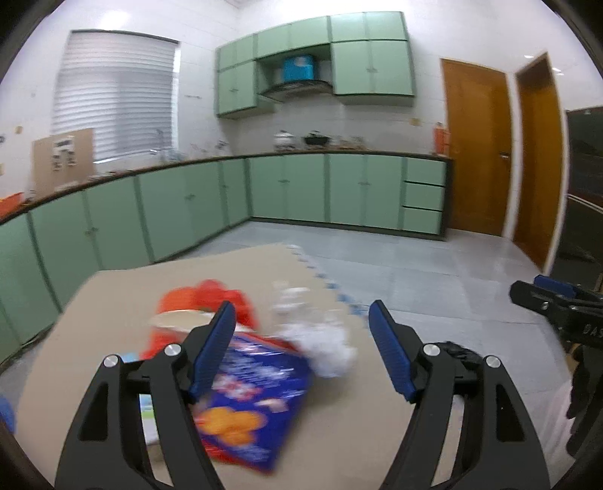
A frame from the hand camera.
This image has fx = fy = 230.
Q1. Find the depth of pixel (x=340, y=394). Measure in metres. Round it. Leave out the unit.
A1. 0.18

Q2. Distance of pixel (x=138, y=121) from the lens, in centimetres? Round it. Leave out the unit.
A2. 157

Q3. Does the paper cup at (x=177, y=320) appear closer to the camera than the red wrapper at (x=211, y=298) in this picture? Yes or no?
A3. Yes

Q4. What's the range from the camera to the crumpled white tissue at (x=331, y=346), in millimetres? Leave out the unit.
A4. 186

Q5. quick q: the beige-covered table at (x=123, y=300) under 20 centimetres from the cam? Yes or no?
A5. No

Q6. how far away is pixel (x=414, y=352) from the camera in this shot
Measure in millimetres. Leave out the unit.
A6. 74

